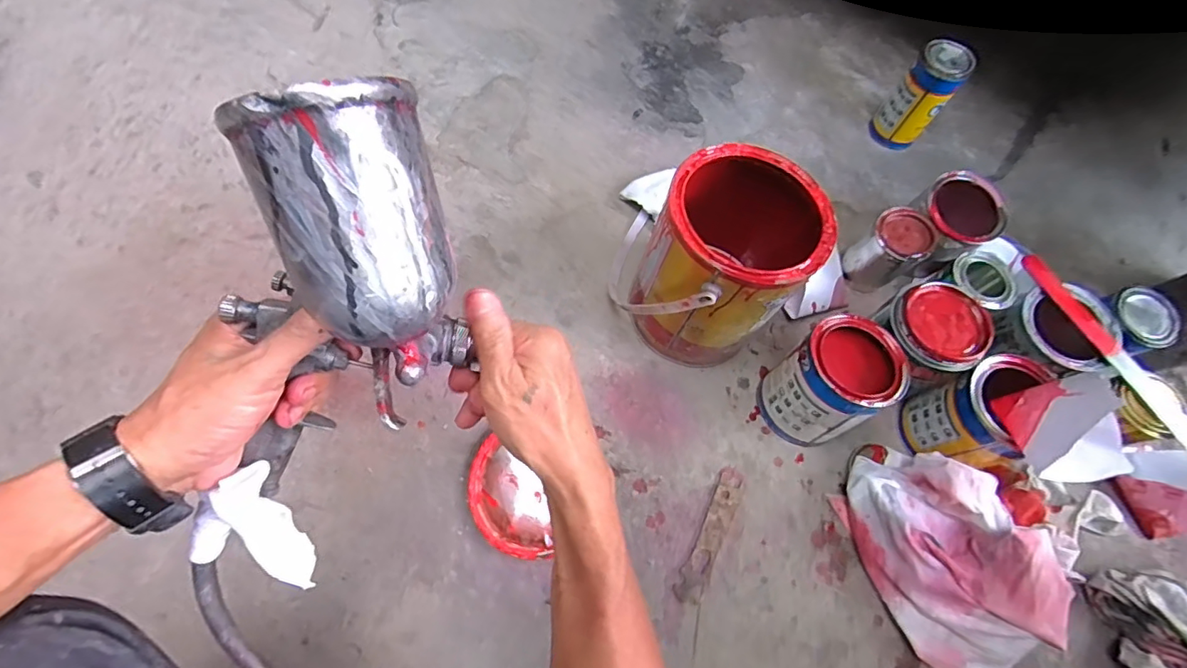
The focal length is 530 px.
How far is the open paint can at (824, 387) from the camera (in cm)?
58.9
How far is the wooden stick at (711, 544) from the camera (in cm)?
58.5
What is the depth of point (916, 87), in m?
0.716
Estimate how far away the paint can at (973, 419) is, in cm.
58.6
